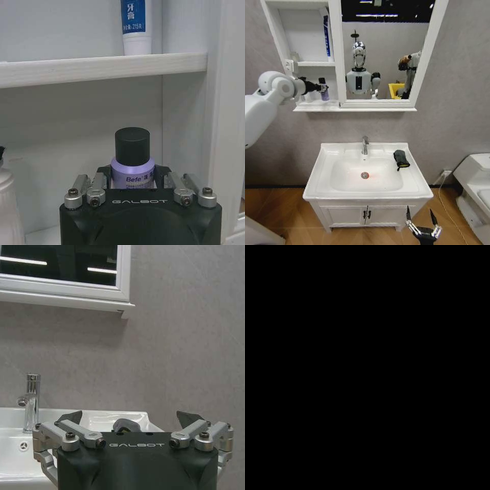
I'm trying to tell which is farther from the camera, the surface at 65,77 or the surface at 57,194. the surface at 57,194
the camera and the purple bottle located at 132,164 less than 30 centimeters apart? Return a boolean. true
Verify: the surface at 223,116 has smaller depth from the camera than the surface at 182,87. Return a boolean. true
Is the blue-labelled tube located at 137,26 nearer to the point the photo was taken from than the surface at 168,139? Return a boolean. true
